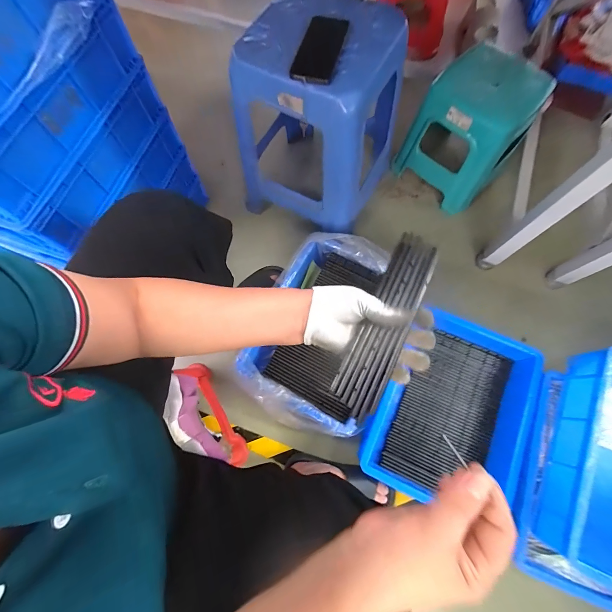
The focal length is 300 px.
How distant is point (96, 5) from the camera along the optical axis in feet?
1.52

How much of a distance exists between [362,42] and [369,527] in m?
0.74

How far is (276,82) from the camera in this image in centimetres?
54.0

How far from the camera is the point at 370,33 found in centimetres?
56.4

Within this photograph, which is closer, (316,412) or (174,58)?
(316,412)

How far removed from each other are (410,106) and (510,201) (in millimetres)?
474

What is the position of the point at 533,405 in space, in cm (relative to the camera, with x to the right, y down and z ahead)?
(53.3, 23.3, 69.6)

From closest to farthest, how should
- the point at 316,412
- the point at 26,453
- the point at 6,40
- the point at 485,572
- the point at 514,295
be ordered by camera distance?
the point at 26,453
the point at 485,572
the point at 6,40
the point at 316,412
the point at 514,295

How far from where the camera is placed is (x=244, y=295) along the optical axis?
34.6 cm

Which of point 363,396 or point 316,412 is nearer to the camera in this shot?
point 363,396

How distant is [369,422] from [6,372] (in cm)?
62.7

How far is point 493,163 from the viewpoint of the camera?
77.3 centimetres

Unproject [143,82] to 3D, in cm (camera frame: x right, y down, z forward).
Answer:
(-32.7, -45.0, 59.7)

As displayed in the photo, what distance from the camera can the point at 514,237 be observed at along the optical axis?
28.39 inches

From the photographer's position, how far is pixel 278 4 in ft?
1.90

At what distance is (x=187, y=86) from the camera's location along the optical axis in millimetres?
1208

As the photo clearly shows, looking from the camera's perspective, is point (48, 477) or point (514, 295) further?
point (514, 295)

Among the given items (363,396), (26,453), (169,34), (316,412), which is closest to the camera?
(26,453)

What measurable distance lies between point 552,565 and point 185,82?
1833mm

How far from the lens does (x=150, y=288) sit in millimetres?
329

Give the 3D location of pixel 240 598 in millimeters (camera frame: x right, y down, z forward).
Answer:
(-60, 271, 275)

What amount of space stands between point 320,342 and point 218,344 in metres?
0.12

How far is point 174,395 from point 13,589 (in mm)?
412
